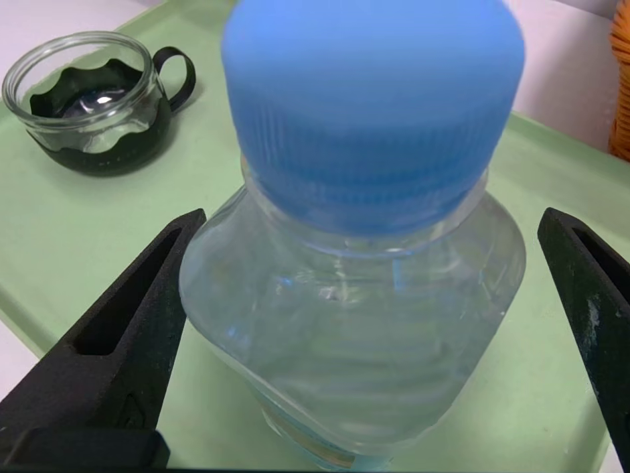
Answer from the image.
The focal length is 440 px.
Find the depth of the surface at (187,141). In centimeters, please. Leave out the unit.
27.8
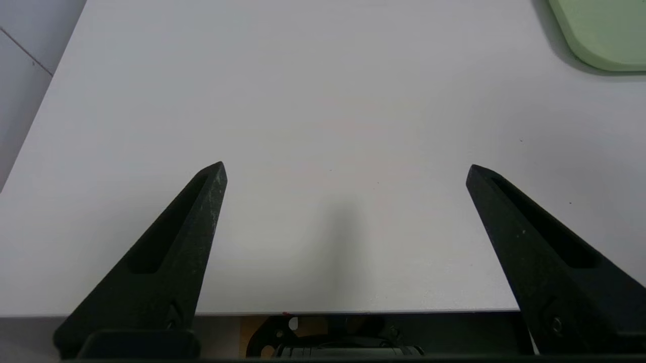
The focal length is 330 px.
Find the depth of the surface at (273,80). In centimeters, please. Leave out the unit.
26.1
